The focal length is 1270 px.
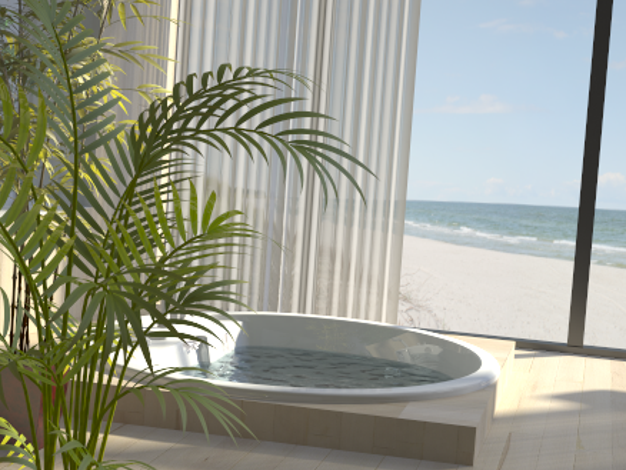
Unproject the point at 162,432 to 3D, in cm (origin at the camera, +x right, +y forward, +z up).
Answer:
(-49, 413, -64)

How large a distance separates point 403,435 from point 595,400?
1.32 m

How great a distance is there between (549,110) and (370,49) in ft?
33.8

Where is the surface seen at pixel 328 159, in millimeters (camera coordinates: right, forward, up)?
(31, 2526, 151)

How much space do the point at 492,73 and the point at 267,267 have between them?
407 inches

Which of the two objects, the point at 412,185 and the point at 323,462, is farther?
the point at 412,185

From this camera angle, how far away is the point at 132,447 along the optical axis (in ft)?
12.9

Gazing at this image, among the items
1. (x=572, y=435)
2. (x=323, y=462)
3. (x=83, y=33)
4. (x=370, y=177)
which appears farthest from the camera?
(x=370, y=177)

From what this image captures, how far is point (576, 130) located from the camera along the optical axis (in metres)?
15.9

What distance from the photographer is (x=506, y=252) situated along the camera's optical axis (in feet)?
53.1

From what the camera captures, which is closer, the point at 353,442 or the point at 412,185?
the point at 353,442

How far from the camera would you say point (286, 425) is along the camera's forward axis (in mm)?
4071

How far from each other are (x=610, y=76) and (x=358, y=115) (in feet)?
34.4

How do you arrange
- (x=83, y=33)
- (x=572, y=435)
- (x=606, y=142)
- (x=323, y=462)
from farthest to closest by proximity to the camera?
(x=606, y=142)
(x=572, y=435)
(x=323, y=462)
(x=83, y=33)

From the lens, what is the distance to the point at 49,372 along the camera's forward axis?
2.60m

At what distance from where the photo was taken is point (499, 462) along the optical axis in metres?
4.01

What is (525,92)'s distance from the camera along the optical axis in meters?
16.0

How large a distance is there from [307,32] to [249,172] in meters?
0.73

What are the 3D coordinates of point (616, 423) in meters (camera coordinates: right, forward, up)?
(1.12, 4.64, -0.70)

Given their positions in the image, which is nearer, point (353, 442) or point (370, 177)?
point (353, 442)

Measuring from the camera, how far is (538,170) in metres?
16.0

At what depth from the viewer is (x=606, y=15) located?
19.2ft

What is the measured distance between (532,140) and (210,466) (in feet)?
41.9
